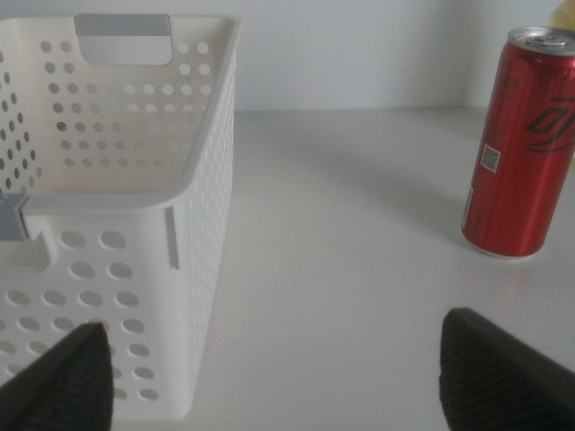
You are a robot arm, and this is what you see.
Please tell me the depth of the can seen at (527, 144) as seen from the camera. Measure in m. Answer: 0.329 metres.
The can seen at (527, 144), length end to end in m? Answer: 0.149 metres.
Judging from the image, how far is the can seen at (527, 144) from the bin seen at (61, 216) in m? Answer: 0.273 metres.
